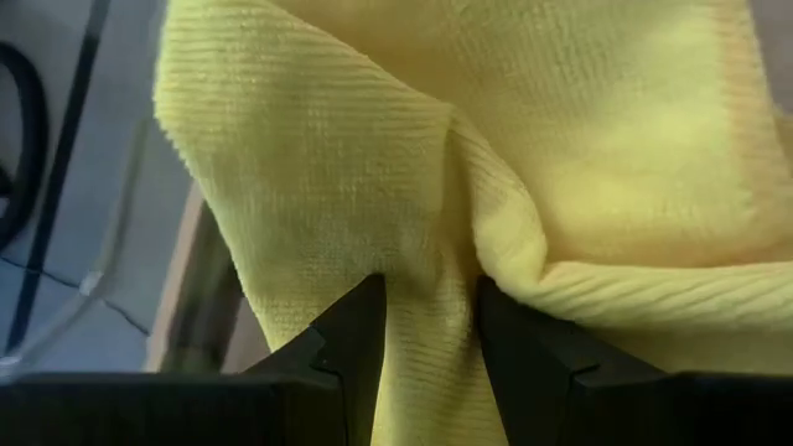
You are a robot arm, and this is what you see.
I need to know whether the yellow towel at <430, 141> is less than 79 mm from the hand's fingertips.
Yes
